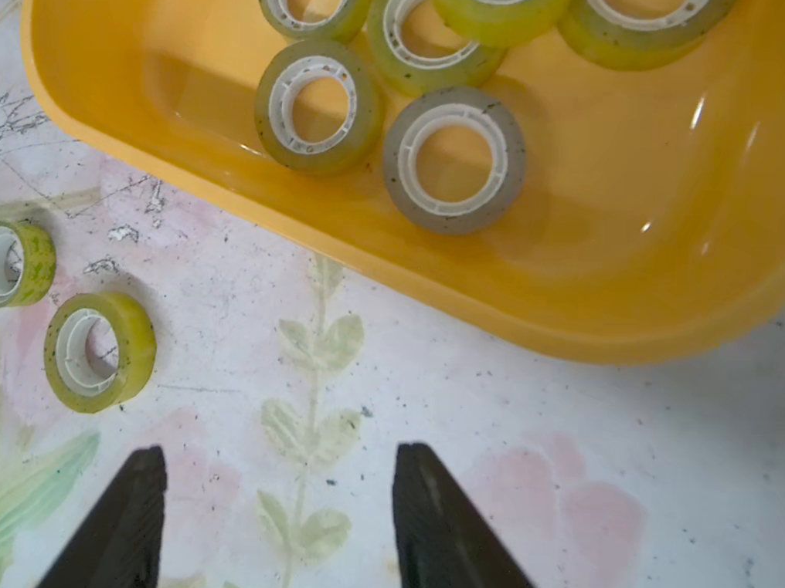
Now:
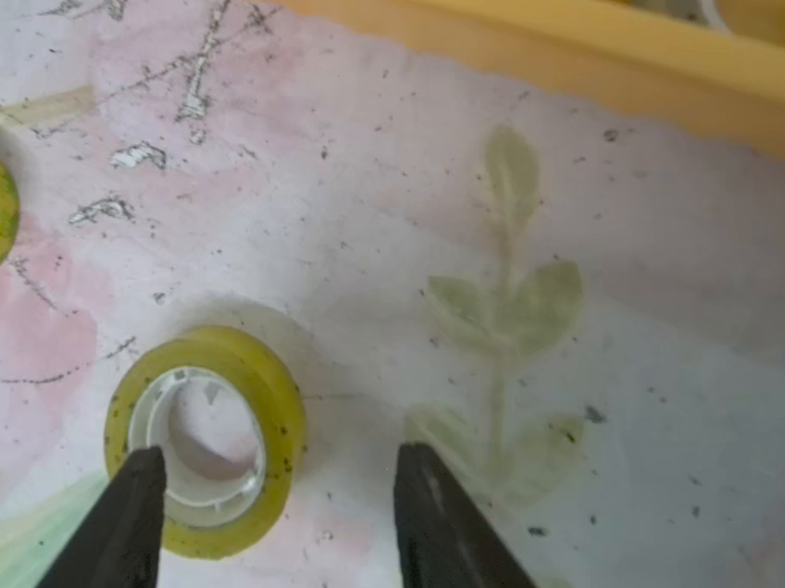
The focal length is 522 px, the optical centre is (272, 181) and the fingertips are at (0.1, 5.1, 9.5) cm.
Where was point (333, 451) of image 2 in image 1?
[222, 424]
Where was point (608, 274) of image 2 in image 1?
[377, 325]
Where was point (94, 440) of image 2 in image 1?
[90, 410]
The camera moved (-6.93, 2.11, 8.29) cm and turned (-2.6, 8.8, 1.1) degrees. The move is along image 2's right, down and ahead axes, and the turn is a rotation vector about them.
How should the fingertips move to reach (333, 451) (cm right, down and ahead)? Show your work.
Same point in image 1: (222, 424)
Lens distortion: small
Without the rotation = (222, 424) rotated by (2.6, -8.8, -1.1) degrees = (146, 403)
Parallax in x = 146 - 333 = -187 px
Pixels from centre = 146 - 272 = -126 px
Depth = (focal length * move right - pixels from centre * move ahead) / parallax = (522 * (-6.93) - (-126) * 8.29) / (-187) = (-3617.46 - (-1044.54)) / (-187) = -2572.92 / (-187) = 13.8 cm
Right of the camera ~ 1.6 cm
Down from the camera ~ 6.7 cm
Offset = (right, down, depth) - fingertips = (1.6, 6.7, 13.8) - (0.1, 5.1, 9.5) = (1.5, 1.6, 4.3) cm
Would the fingertips close on that exact spot? no
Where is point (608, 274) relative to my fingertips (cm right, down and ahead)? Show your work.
Same point in image 1: (377, 325)
Lens distortion: small
Without the rotation = (377, 325) rotated by (2.6, -8.8, -1.1) degrees = (297, 296)
Parallax in x = 297 - 608 = -311 px
Pixels from centre = 297 - 272 = 25 px
Depth = (focal length * move right - pixels from centre * move ahead) / parallax = (522 * (-6.93) - 25 * 8.29) / (-311) = (-3617.46 - 207.25) / (-311) = -3824.71 / (-311) = 12.3 cm
Right of the camera = (x - centre x) * depth / focal length = (608 - 272) * 12.3 / 522 = 7.9 cm
Down from the camera = (y - centre y) * depth / focal length = (274 - 181) * 12.3 / 522 = 2.2 cm
Offset = (right, down, depth) - fingertips = (7.9, 2.2, 12.3) - (0.1, 5.1, 9.5) = (7.8, -2.9, 2.8) cm
Would the fingertips close on that exact spot? no
